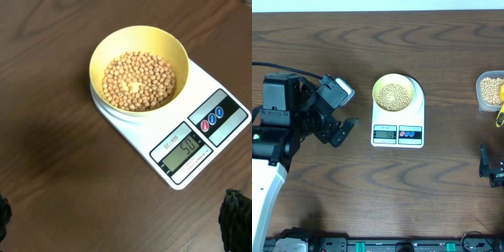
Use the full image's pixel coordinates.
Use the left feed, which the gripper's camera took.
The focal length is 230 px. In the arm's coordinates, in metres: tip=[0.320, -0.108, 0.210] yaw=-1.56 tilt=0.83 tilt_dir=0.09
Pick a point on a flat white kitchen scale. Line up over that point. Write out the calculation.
Flat white kitchen scale: at (153, 133)
Spot straight below the gripper: (130, 212)
Offset right in the image ≈ 0.034 m
Offset up in the image ≈ 0.101 m
Image right, in the arm's axes = (cos(yaw), sin(yaw)) = (cos(-1.56), sin(-1.56)) = (0.011, -1.000)
Image up, in the arm's axes = (-sin(yaw), cos(yaw)) = (1.000, 0.011)
Move = offset right × image right + offset up × image up = 0.034 × (0.011, -1.000) + 0.101 × (1.000, 0.011) = (0.101, -0.033) m
Goal = tip + move = (0.320, -0.108) + (0.101, -0.033) = (0.421, -0.141) m
Length of the move = √(0.101² + (-0.033)²) = 0.106 m
Lined up before the move (within 0.02 m)? 0.106 ≥ 0.02, so no
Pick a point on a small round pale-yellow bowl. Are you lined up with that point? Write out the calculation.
Small round pale-yellow bowl: at (101, 55)
Spot straight below the gripper: (130, 212)
Offset right in the image ≈ -0.032 m
Offset up in the image ≈ 0.193 m
Image right, in the arm's axes = (cos(yaw), sin(yaw)) = (cos(-1.56), sin(-1.56)) = (0.011, -1.000)
Image up, in the arm's axes = (-sin(yaw), cos(yaw)) = (1.000, 0.011)
Move = offset right × image right + offset up × image up = -0.032 × (0.011, -1.000) + 0.193 × (1.000, 0.011) = (0.193, 0.034) m
Goal = tip + move = (0.320, -0.108) + (0.193, 0.034) = (0.513, -0.074) m
Length of the move = √(0.193² + 0.034²) = 0.196 m
Lined up (within 0.02 m)? 0.196 ≥ 0.02, so no
